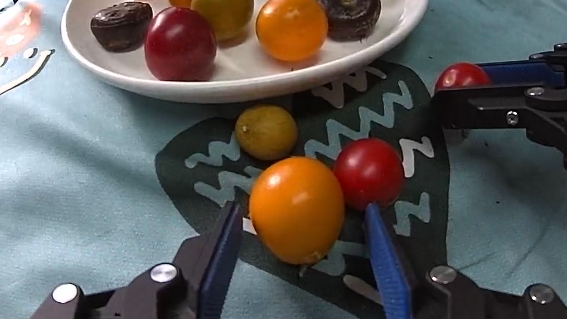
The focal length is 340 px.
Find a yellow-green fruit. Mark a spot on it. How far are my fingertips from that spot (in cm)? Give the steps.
Where the fingertips would meet: pixel (301, 210), depth ≈ 13.1 cm
Yellow-green fruit: pixel (266, 131), depth ≈ 14.6 cm
Forward = object depth - fingertip depth = 14.6 - 13.1 = 1.5 cm
Right of the fingertips ≈ -1.5 cm
Down from the fingertips ≈ -3.0 cm
Straight-line distance = sqrt(forward^2 + right^2 + down^2) = sqrt(1.5^2 + (-1.5)^2 + (-3.0)^2) = 3.7 cm
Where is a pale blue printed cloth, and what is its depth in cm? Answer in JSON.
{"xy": [24, 158], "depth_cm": 14.6}
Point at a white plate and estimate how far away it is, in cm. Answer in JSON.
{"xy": [408, 13], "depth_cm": 18.6}
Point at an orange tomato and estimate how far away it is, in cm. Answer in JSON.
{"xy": [297, 208], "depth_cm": 11.2}
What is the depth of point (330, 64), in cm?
14.6
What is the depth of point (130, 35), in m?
0.19
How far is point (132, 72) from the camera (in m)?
0.18
